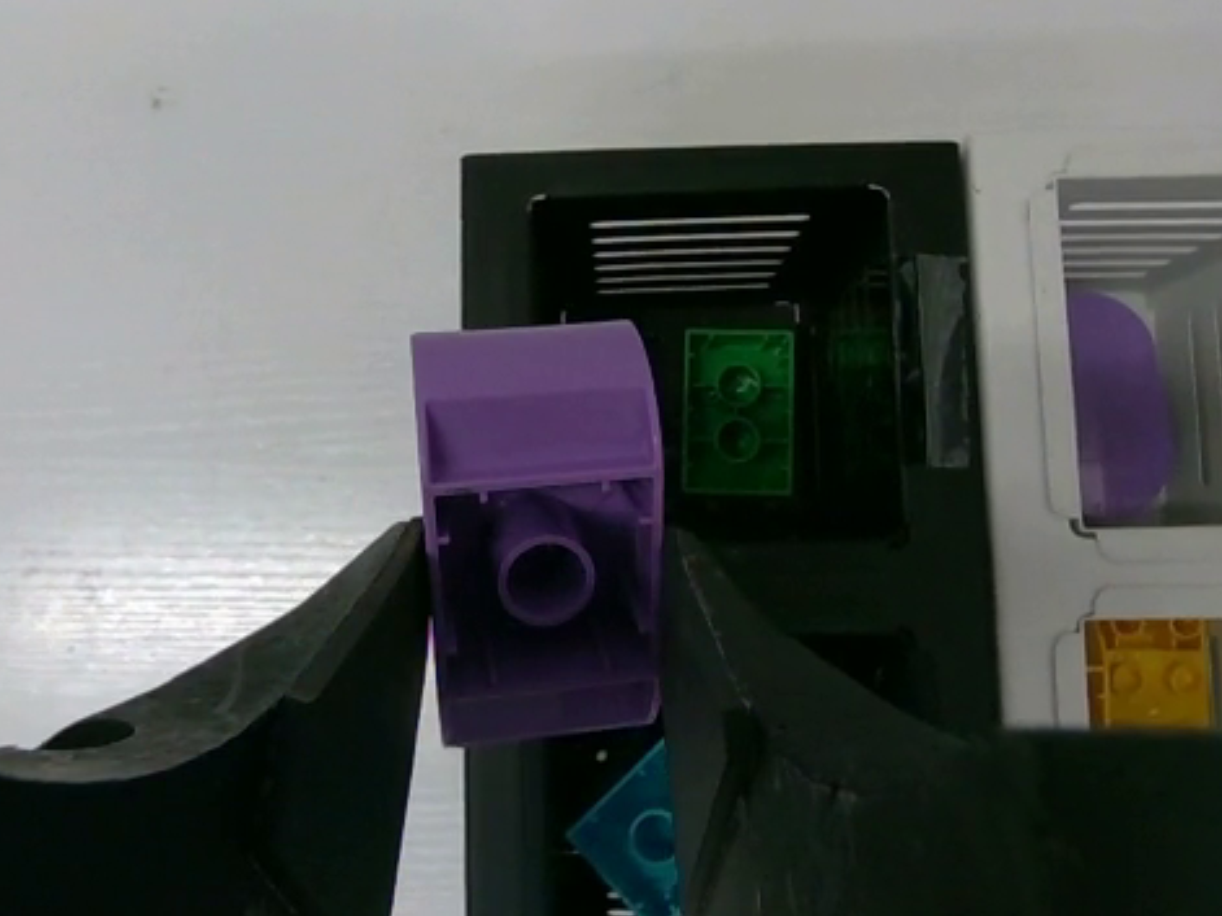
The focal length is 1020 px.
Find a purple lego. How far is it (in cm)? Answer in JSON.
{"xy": [540, 564], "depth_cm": 15.1}
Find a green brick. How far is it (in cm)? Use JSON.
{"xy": [740, 411], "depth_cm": 29.5}
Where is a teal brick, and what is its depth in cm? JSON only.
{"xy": [639, 842], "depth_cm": 24.0}
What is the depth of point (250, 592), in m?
0.338
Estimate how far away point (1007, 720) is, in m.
0.202
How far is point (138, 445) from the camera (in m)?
0.345
